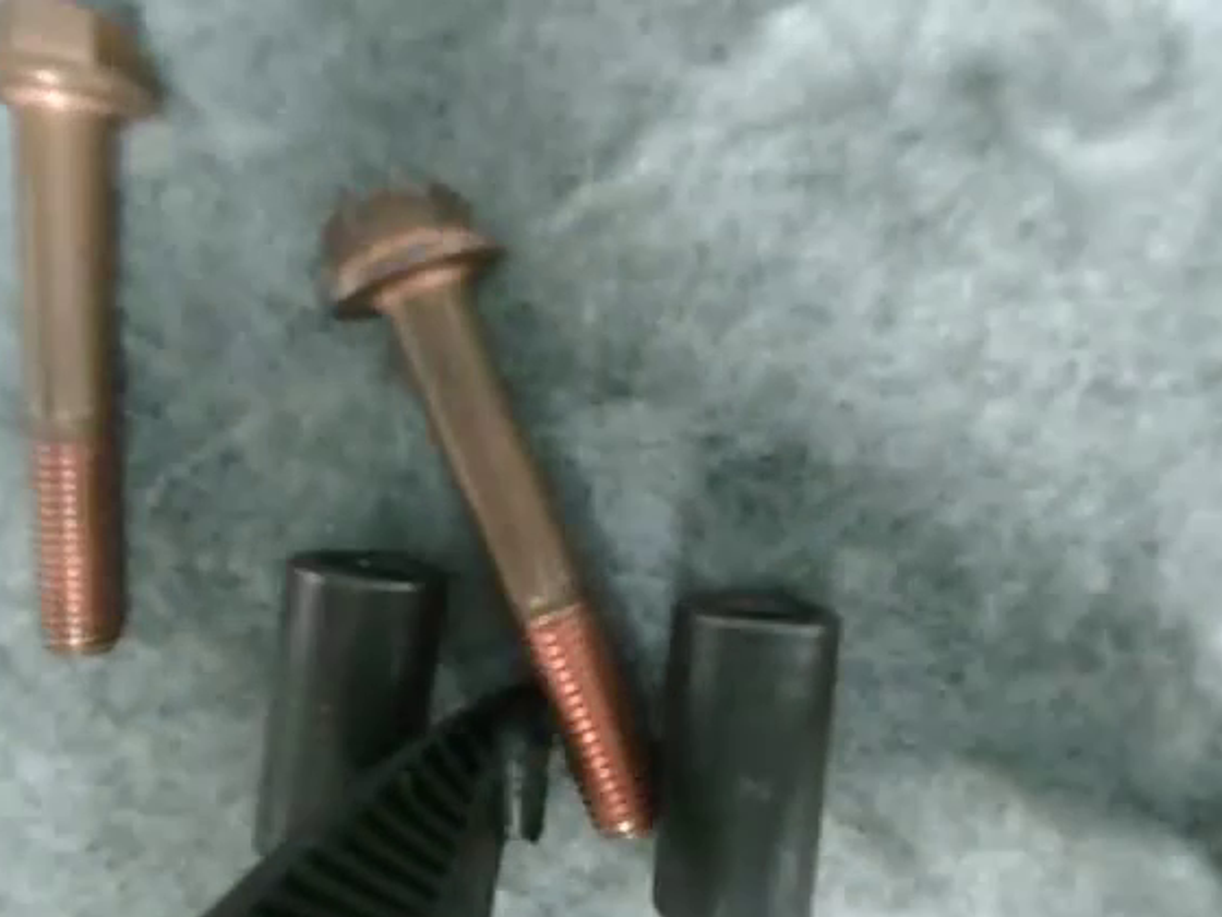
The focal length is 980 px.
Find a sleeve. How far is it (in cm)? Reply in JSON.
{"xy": [743, 767], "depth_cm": 10.3}
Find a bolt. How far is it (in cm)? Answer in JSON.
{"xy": [474, 448], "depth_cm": 10.8}
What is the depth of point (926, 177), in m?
0.105
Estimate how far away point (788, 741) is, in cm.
10.3
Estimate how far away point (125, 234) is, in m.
0.119
